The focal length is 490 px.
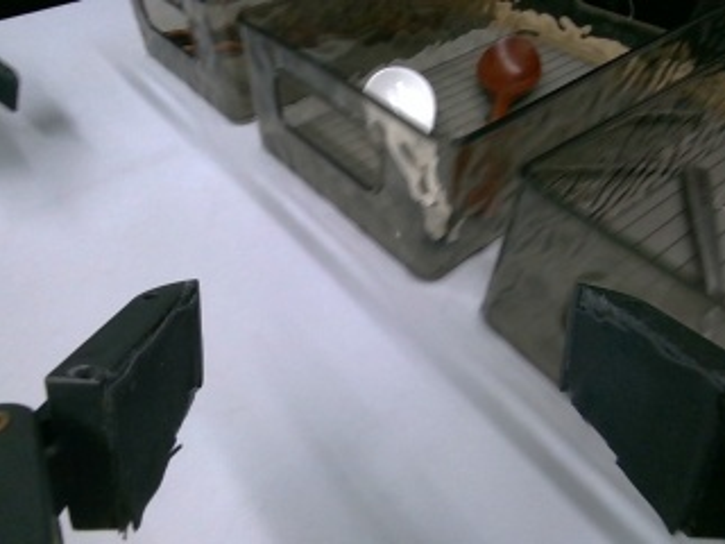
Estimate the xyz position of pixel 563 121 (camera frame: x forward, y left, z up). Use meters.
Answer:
(0.205, -0.081, 0.061)

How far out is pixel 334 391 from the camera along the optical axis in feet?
0.629

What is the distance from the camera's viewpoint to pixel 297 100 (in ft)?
1.061

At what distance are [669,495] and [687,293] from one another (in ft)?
0.249

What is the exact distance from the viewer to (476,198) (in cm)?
20.3

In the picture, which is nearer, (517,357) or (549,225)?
(549,225)

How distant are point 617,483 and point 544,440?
25mm

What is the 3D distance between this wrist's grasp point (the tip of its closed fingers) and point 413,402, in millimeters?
89

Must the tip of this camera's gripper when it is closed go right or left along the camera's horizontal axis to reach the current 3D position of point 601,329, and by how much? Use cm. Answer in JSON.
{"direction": "right", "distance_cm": 4.0}

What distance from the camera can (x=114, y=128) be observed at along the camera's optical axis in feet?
1.042

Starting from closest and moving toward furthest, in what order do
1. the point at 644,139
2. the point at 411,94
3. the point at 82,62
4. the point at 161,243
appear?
1. the point at 644,139
2. the point at 161,243
3. the point at 411,94
4. the point at 82,62

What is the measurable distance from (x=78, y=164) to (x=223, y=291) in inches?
5.91

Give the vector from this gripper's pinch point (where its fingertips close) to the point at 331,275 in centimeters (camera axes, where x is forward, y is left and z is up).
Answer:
(11.8, 1.6, 0.5)

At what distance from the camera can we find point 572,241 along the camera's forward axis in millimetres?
153

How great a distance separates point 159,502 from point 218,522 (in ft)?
0.074

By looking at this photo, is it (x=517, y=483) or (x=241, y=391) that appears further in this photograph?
(x=241, y=391)

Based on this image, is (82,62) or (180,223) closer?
(180,223)

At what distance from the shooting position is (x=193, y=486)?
0.167 m

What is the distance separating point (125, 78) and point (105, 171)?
0.387 feet

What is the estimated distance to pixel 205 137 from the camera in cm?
30.9

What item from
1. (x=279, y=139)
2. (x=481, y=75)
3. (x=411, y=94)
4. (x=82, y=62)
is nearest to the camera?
(x=279, y=139)

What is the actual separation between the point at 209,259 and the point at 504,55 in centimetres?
23.7

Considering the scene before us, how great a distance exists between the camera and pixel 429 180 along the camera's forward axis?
187mm

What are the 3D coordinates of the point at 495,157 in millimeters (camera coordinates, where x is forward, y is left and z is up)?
(190, -50, 43)

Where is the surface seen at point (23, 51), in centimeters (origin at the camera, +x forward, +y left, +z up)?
(39.9, 28.8, 18.8)

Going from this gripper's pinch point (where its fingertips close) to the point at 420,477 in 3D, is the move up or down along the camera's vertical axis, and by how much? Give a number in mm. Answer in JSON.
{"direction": "down", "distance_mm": 64}

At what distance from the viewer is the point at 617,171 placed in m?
0.218
